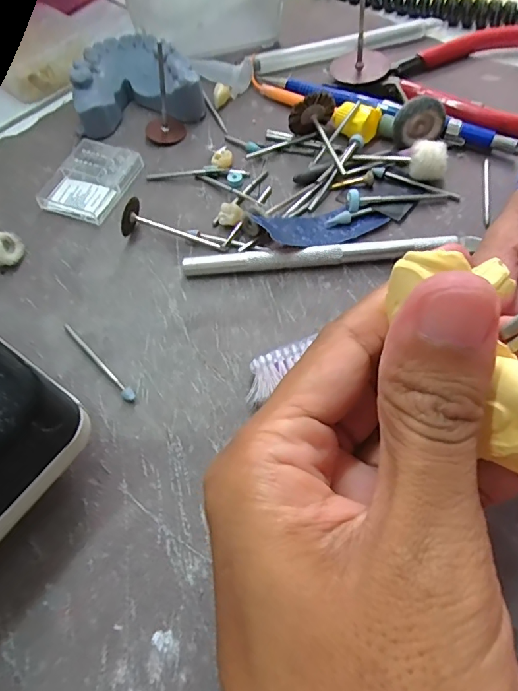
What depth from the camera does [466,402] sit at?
0.08 meters

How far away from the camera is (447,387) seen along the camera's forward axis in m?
0.08

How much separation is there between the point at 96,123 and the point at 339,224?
139mm

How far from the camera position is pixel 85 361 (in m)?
0.17

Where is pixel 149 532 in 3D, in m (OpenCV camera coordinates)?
(-0.035, 0.060, 0.145)

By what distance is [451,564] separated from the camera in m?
0.08

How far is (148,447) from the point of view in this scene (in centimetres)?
15.9

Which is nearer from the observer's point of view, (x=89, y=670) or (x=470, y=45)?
(x=89, y=670)

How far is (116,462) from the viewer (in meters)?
0.16

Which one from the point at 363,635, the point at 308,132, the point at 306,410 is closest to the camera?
the point at 363,635

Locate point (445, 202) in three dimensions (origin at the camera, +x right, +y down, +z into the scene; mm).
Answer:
(86, -66, 208)

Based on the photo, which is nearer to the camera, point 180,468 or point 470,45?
point 180,468

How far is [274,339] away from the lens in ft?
0.58

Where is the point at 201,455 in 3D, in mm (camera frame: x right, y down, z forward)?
(-20, 38, 157)

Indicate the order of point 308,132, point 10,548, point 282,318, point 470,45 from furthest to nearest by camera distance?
point 470,45 → point 308,132 → point 282,318 → point 10,548

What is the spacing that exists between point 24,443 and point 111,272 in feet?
0.32

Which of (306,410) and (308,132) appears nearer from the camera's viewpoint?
(306,410)

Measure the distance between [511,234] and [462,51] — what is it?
19.0 centimetres

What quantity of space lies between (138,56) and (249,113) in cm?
6.9

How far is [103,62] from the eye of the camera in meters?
0.24

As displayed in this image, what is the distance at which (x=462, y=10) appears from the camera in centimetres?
27.2

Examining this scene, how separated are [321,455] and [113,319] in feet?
0.37
